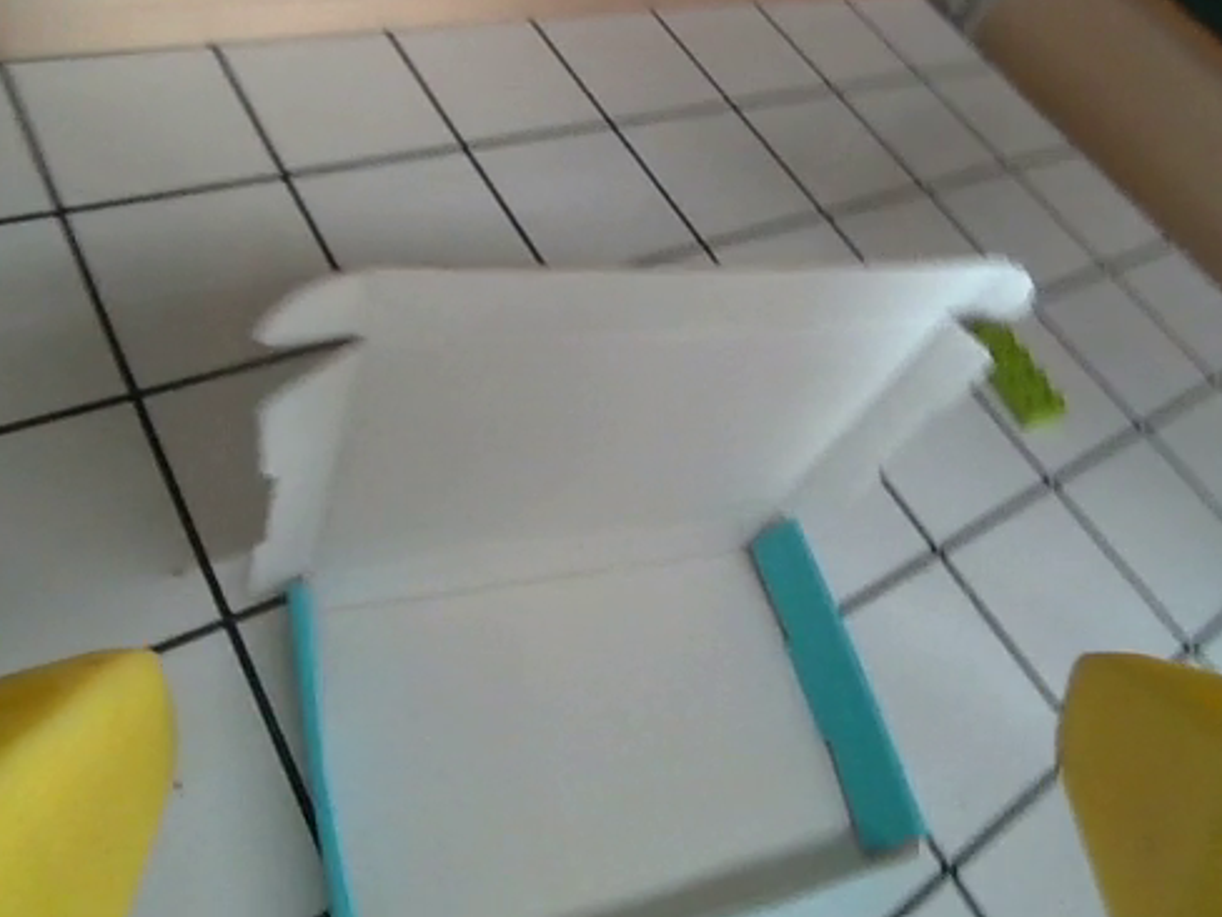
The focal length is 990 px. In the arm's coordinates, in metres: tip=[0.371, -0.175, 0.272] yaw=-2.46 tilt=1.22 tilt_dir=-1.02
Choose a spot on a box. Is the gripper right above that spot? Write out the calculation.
Box: pixel (604, 585)
Where the gripper would land: below the image
Gap right in the image ≈ 0.090 m
Gap up in the image ≈ 0.157 m
Image right, in the arm's axes = (cos(yaw), sin(yaw)) = (cos(-2.46), sin(-2.46)) = (-0.777, -0.630)
Image up, in the arm's axes = (-sin(yaw), cos(yaw)) = (0.630, -0.777)
Move = gap right · image right + gap up · image up = 0.090 · (-0.777, -0.630) + 0.157 · (0.630, -0.777) = (0.029, -0.179) m
New position = tip + move = (0.371, -0.175) + (0.029, -0.179) = (0.400, -0.354) m
Length of the move = √(0.029² + (-0.179)²) = 0.181 m
Lined up (within 0.02 m)? 0.181 ≥ 0.02, so no
